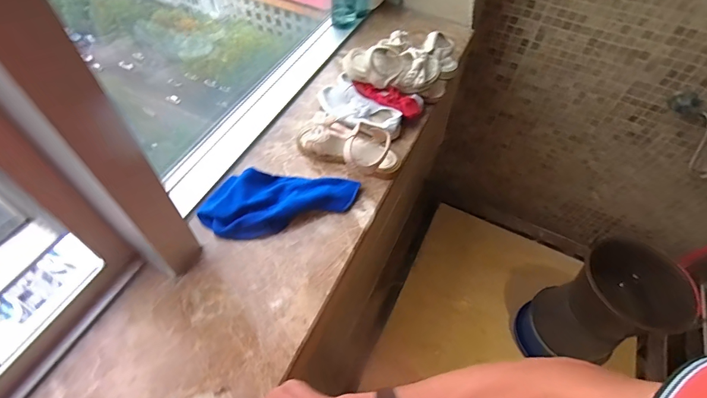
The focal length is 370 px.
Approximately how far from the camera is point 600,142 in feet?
3.81

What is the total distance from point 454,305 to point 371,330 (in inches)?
12.38

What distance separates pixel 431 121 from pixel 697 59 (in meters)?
0.71

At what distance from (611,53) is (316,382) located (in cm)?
126.3

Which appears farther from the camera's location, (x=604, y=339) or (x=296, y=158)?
(x=604, y=339)

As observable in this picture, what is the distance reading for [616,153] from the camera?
45.81 inches

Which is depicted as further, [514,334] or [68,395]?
[514,334]

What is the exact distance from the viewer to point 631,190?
123.8 cm

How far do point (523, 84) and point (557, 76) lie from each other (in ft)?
0.30

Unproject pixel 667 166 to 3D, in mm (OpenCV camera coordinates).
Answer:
(942, -97, 1119)

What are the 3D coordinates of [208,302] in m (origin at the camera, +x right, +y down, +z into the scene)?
(-0.212, 0.151, 0.546)

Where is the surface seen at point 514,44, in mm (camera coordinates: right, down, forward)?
(451, -434, 1046)

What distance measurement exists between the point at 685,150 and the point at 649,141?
0.09m

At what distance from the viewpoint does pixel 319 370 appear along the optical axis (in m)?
1.21

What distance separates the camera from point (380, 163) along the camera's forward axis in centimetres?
67.7

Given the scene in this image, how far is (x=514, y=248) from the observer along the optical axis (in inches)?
55.86

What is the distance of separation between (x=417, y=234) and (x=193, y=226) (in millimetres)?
1104

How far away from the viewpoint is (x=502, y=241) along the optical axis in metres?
1.43

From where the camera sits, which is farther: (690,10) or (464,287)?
(464,287)

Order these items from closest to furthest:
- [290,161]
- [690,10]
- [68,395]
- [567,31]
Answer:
[68,395] < [290,161] < [690,10] < [567,31]

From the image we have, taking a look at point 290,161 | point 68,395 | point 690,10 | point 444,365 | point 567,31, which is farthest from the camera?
point 444,365

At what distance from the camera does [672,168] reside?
111.5 centimetres

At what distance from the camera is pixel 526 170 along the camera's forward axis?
4.495 ft
